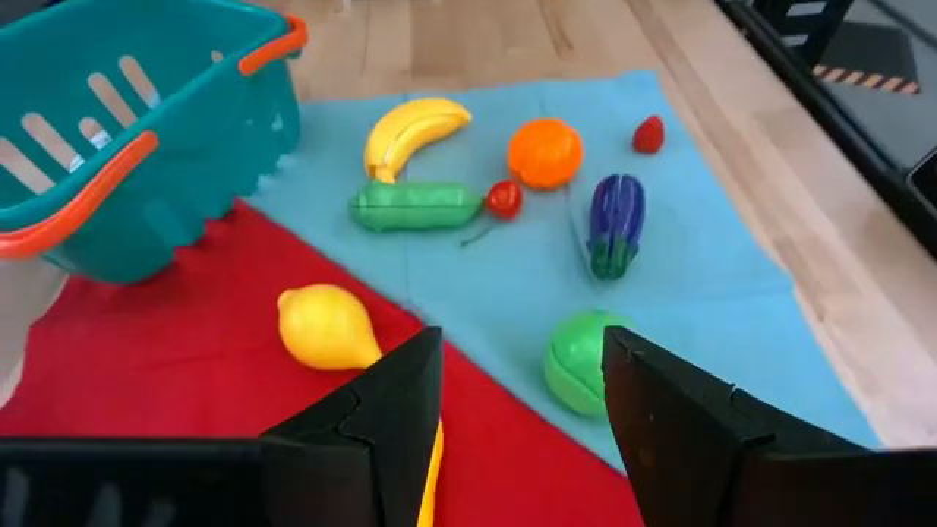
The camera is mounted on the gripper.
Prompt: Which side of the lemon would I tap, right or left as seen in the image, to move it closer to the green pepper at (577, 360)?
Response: left

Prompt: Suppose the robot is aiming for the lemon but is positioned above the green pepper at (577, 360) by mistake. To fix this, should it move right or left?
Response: left

